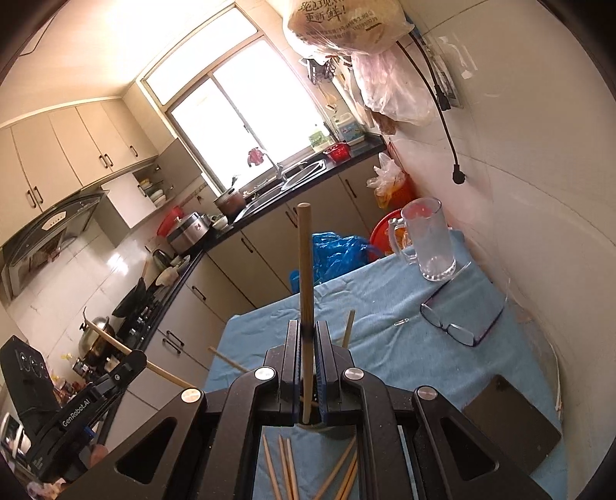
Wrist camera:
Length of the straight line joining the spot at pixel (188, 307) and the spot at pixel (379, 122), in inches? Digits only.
55.6

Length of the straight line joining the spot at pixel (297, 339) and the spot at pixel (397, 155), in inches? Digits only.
48.1

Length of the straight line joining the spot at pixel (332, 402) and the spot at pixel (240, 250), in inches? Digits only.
64.7

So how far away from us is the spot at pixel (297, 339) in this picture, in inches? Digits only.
4.1

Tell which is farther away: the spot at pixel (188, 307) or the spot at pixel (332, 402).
spot at pixel (188, 307)

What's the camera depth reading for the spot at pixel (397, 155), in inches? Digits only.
41.4

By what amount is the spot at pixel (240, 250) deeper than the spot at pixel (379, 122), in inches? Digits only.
33.1

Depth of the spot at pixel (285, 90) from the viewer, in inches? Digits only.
59.6

